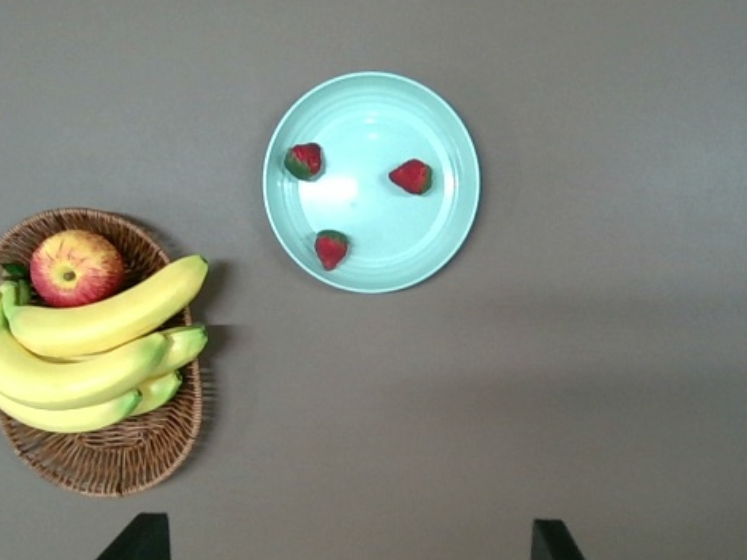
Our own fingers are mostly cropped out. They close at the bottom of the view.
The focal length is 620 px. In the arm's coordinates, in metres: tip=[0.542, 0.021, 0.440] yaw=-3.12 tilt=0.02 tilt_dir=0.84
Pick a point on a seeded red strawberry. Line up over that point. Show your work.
Seeded red strawberry: pixel (302, 162)
Where the gripper would land: (385, 339)
Error right in the image ≈ -0.070 m
Error up in the image ≈ 0.166 m
Image right, in the arm's axes = (cos(yaw), sin(yaw)) = (cos(-3.12), sin(-3.12)) = (-1.000, -0.022)
Image up, in the arm's axes = (-sin(yaw), cos(yaw)) = (0.022, -1.000)
Move = error right × image right + error up × image up = -0.070 × (-1.000, -0.022) + 0.166 × (0.022, -1.000) = (0.074, -0.164) m
Goal = tip + move = (0.542, 0.021) + (0.074, -0.164) = (0.616, -0.143) m
Length of the move = √(0.074² + (-0.164)²) = 0.180 m
Lined up before the move (within 0.02 m)? 0.180 ≥ 0.02, so no
